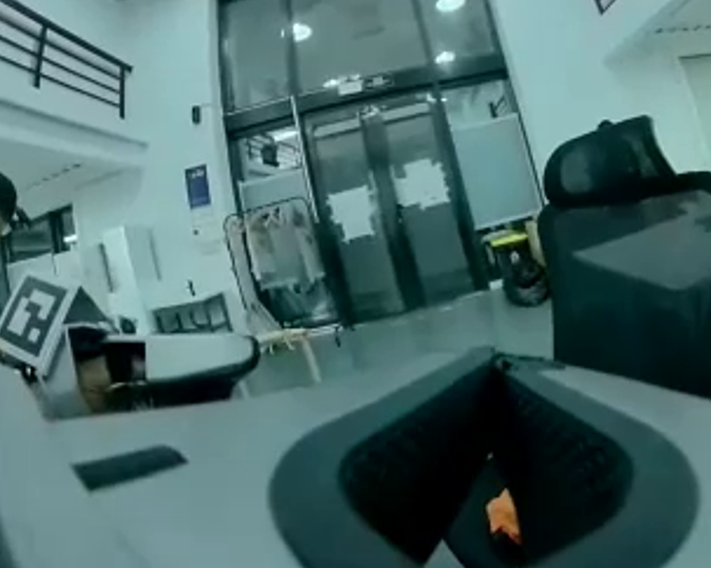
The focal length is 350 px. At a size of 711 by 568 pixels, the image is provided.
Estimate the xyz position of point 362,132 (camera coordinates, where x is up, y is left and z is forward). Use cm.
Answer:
(171.8, -1.0, 395.2)

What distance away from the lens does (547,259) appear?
0.843m

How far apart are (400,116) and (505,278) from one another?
2.199 metres

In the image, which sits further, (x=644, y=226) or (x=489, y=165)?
(x=489, y=165)

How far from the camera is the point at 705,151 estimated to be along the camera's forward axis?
2774 millimetres

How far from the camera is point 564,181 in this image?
0.721 m

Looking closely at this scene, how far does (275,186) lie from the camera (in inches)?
170.66

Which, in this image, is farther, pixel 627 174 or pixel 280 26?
pixel 280 26

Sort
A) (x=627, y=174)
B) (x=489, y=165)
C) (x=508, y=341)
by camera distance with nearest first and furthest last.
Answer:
(x=627, y=174) < (x=508, y=341) < (x=489, y=165)

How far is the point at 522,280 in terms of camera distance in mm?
3101

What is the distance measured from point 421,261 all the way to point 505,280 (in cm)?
105.5

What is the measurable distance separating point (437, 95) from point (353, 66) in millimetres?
1117

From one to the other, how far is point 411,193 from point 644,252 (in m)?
3.527

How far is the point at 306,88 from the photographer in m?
4.037

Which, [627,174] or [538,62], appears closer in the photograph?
[627,174]

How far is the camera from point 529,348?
93.33 inches

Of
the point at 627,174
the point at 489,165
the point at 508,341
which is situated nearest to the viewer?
the point at 627,174

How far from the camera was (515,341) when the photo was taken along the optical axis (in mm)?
2550

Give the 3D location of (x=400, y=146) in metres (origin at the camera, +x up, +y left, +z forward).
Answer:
(1.547, -0.451, 3.882)

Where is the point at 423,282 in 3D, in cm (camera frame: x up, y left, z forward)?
(-0.1, -76.7, 416.6)

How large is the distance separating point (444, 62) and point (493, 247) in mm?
2293

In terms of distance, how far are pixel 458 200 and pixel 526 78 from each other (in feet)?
5.436

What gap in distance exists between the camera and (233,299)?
435.4 cm
